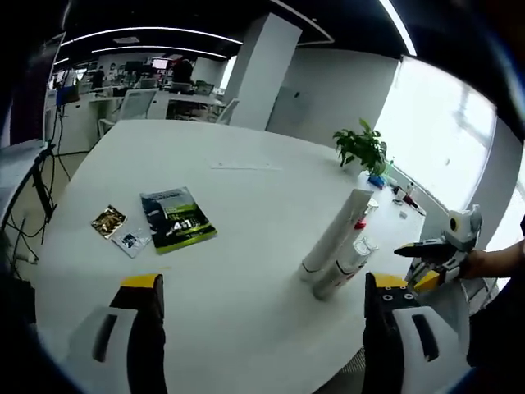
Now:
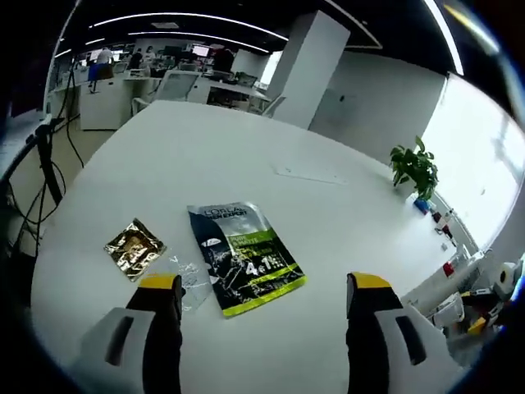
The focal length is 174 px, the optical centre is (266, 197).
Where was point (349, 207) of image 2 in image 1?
[274, 186]
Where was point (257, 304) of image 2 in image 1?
[180, 246]
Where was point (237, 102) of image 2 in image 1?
[197, 111]
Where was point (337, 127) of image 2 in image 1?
[295, 123]
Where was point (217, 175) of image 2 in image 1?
[163, 173]
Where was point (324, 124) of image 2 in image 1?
[281, 122]
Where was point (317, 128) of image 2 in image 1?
[274, 127]
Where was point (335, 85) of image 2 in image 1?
[290, 83]
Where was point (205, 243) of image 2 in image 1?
[150, 213]
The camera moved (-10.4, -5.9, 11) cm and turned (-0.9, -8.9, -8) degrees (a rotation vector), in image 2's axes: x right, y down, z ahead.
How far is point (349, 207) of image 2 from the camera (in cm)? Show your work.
Same point in image 1: (274, 186)
Lens distortion: too large to triangulate
Estimated depth ≈ 42.3 cm
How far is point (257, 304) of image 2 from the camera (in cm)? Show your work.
Same point in image 1: (180, 246)
Lens distortion: too large to triangulate
Estimated depth ≈ 16.7 cm
